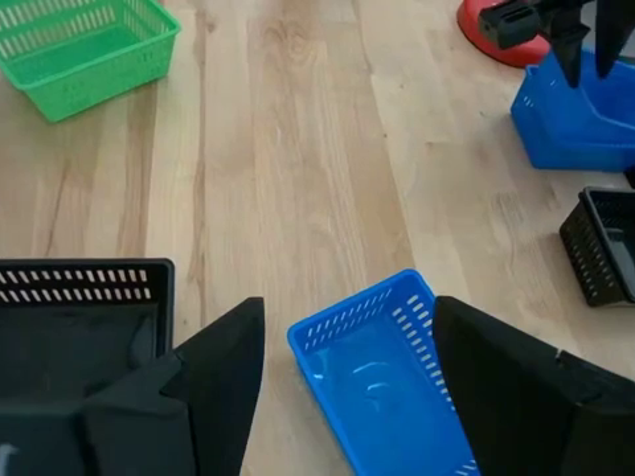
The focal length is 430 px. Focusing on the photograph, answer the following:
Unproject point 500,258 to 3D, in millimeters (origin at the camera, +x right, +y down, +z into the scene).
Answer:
(177, 20, 418)

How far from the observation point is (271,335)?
1.099ft

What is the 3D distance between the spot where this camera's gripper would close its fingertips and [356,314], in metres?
0.22

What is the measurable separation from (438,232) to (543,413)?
14.27 inches

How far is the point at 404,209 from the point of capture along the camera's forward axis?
1.377 feet

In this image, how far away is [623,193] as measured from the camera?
0.41 meters

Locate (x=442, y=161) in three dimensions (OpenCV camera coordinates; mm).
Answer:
(133, -81, 460)

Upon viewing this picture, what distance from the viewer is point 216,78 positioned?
44.8 centimetres

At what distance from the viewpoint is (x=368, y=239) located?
395 mm

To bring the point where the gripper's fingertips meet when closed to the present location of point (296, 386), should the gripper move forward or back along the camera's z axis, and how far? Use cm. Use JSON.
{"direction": "forward", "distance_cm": 21.2}

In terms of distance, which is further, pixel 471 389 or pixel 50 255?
pixel 50 255

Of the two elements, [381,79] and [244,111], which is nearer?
[244,111]

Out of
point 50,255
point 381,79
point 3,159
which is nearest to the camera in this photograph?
point 50,255

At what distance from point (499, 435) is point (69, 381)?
30.1 cm

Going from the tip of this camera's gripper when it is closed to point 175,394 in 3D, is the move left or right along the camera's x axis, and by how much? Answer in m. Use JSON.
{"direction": "left", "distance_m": 0.028}

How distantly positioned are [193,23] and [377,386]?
43.1 centimetres

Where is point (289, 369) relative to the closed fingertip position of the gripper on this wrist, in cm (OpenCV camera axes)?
(-3.0, 8.1, 21.7)

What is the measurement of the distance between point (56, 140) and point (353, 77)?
12.38 inches

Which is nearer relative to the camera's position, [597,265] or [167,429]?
[167,429]

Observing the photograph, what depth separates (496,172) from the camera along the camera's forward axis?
46.9cm

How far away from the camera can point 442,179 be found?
1.472 feet

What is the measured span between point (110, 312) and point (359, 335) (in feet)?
0.63

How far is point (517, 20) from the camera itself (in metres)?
0.35

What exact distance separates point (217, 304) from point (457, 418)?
0.21 m

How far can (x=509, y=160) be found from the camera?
0.48 meters

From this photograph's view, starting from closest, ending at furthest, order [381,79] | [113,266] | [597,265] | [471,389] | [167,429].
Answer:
[167,429] < [471,389] < [113,266] < [597,265] < [381,79]

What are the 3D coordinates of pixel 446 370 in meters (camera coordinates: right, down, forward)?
(0.029, 0.030, 0.098)
